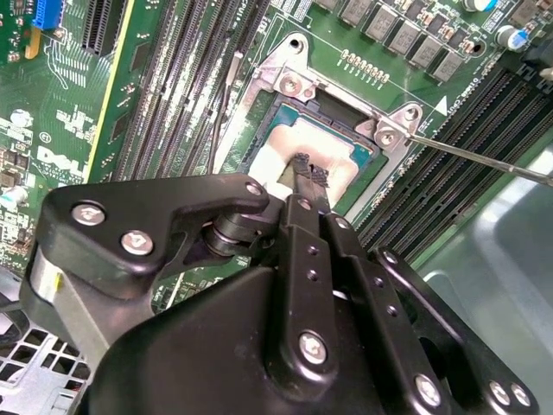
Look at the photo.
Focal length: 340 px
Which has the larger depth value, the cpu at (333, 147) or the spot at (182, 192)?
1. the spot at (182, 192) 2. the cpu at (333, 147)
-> 2.
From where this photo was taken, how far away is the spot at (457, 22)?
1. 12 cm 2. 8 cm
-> 1.
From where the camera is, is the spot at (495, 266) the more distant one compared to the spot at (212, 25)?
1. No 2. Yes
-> 2.
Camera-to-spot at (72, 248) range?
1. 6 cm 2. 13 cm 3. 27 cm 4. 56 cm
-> 1.
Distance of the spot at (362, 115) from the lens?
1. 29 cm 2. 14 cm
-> 2.
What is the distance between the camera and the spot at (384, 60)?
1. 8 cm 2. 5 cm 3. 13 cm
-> 3.
